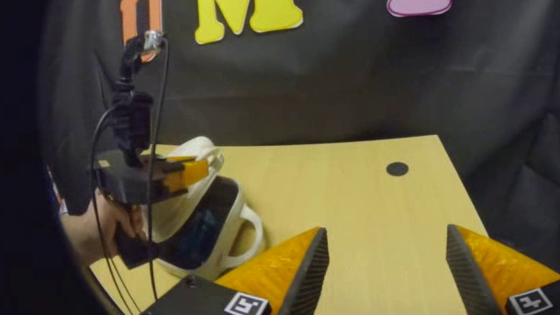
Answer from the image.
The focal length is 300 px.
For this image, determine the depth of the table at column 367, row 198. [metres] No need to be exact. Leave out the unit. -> 0.63
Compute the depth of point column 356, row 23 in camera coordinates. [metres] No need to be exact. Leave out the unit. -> 0.61
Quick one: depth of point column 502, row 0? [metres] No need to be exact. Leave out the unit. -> 0.46
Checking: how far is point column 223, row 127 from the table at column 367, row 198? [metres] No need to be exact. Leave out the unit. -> 0.54
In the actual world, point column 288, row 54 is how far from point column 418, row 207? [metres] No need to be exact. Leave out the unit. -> 0.53
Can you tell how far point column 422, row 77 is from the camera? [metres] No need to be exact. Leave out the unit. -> 0.65
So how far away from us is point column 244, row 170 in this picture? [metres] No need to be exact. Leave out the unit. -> 0.85
